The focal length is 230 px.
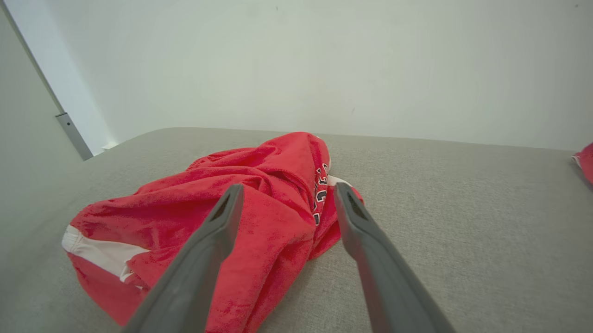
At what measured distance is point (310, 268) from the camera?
0.195 metres

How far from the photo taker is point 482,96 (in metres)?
0.481

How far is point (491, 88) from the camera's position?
1.535 ft

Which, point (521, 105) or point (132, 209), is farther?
point (521, 105)

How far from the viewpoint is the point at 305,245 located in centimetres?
17.6

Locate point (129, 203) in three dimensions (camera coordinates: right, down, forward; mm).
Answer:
(-147, 34, 200)

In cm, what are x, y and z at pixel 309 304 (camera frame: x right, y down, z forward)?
(1.1, 10.6, 17.2)

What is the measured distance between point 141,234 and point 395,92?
1.833 feet

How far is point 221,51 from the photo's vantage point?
653mm

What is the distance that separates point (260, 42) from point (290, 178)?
52.5 centimetres

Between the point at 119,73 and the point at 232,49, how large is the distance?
543mm

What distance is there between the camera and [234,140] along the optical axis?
445 mm

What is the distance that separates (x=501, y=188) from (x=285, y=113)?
1.736 feet

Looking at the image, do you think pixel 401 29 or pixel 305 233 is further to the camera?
pixel 401 29

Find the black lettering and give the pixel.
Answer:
(319, 194)

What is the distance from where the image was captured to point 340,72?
0.564 m

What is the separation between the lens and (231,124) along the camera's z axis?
30.24 inches

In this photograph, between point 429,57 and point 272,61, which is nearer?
point 429,57
